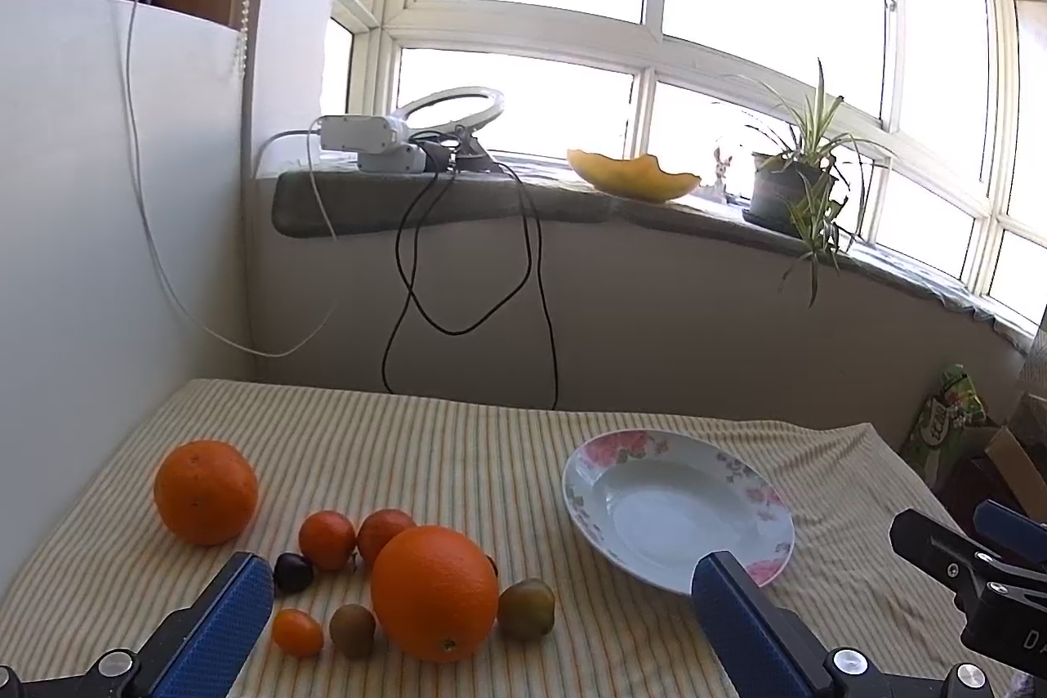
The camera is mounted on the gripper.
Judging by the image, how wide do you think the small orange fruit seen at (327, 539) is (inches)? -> 1.3 inches
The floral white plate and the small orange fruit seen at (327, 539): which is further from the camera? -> The floral white plate
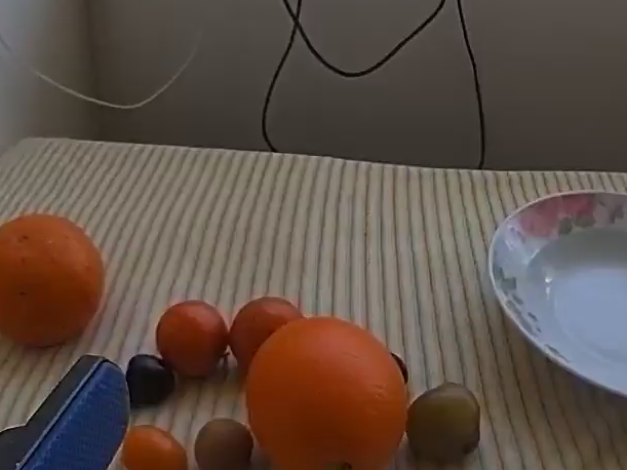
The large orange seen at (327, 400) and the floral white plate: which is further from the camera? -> The floral white plate
